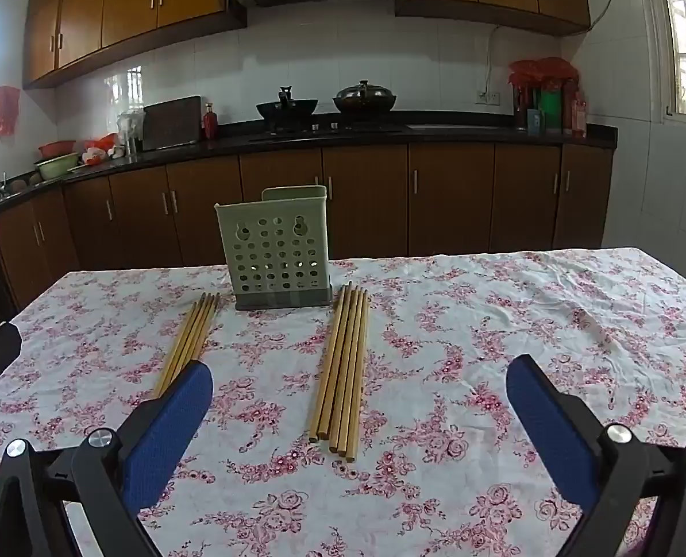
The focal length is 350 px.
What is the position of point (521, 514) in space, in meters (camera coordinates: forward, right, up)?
(0.174, 0.115, -0.160)

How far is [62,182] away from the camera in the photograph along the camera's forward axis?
4.730ft

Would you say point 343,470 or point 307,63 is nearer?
point 343,470

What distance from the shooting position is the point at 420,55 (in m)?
1.691

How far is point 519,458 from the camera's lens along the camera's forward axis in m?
0.217

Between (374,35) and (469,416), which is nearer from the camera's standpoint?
(469,416)

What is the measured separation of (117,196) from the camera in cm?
148.9

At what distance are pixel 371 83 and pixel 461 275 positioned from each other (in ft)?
5.479

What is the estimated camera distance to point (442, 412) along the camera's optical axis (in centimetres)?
27.2

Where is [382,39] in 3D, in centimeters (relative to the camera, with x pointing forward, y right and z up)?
(165.6, 20.7, 133.9)

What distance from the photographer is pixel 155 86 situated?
175.2 cm

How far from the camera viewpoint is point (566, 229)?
1556 millimetres

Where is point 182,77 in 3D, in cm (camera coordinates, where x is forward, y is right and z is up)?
(173.6, -98.8, 119.6)

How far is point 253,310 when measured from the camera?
0.441m

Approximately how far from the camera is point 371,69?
1734mm

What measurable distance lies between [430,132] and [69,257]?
201.7cm

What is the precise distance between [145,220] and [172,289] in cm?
130.5

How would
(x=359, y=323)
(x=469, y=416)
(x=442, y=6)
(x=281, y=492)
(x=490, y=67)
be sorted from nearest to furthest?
1. (x=281, y=492)
2. (x=469, y=416)
3. (x=359, y=323)
4. (x=442, y=6)
5. (x=490, y=67)

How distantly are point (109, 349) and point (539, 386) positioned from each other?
1.441 feet

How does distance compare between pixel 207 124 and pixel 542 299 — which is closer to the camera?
pixel 542 299

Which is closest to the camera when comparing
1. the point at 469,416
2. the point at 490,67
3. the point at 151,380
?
the point at 469,416

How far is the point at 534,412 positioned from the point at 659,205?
1.747 m

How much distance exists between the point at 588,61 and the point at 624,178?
0.742 meters
